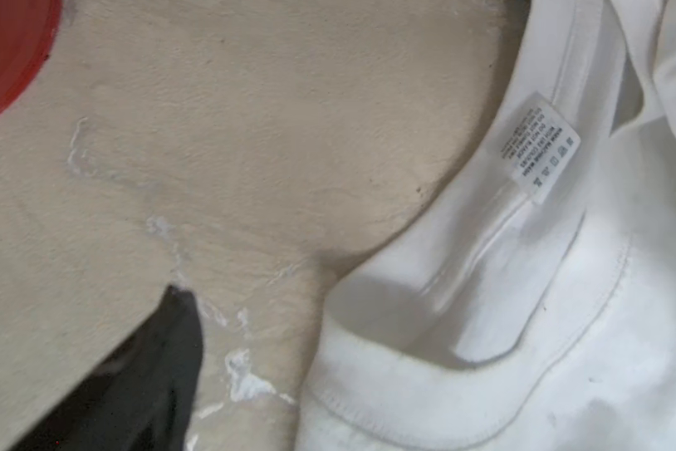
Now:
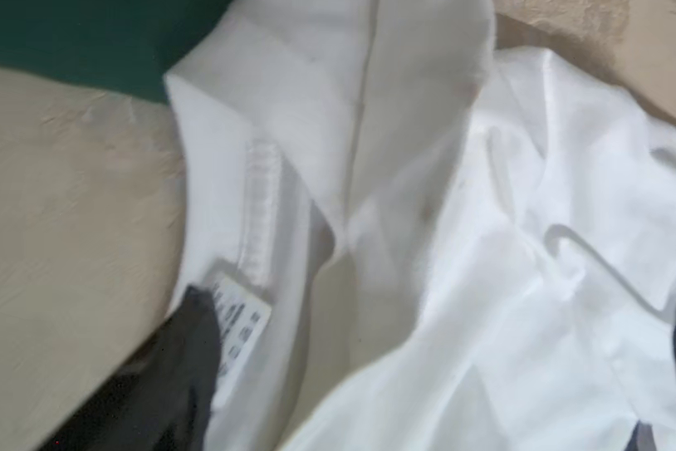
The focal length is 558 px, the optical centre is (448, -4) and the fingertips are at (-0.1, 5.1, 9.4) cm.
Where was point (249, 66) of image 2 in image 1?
out of view
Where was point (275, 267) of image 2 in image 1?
[582, 110]
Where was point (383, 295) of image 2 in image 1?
out of view
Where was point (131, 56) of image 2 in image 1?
out of view
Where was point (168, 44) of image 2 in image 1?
out of view
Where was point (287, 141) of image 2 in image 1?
[620, 1]
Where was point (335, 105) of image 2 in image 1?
out of view
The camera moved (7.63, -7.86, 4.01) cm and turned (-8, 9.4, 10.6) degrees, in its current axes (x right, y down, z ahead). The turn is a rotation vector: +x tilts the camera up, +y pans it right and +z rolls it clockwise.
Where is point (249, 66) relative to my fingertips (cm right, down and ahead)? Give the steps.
Match in image 1: out of view, so can't triangulate
Depth by eye ≈ 16.7 cm
Right of the camera ≈ -5.9 cm
Down from the camera ≈ 1.9 cm
Offset = (right, down, depth) − fingertips = (-5.9, 1.9, 16.7) − (-0.1, 5.1, 9.4) = (-5.8, -3.2, 7.3) cm
Between the fingers? no
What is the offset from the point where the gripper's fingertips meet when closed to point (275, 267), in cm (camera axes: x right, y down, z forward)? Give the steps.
Match in image 1: (582, 110)
Lens distortion: small
Without the rotation = (582, 110) rotated by (8, -9.4, -10.6) degrees = (498, 12)
Disparity in y = 12 − 267 = -255 px
Pixels from centre = 12 − (-4) = 16 px
Depth = (focal length × move down − pixels from centre × move ahead) / disparity = (558 × (-7.86) − 16 × 4.01) / (-255) = (-4385.88 − 64.16) / (-255) = -4450.04 / (-255) = 17.5 cm
Right of the camera ≈ -5.4 cm
Down from the camera ≈ 8.0 cm
Offset = (right, down, depth) − fingertips = (-5.4, 8.0, 17.5) − (-0.1, 5.1, 9.4) = (-5.3, 2.9, 8.1) cm
Between the fingers? no
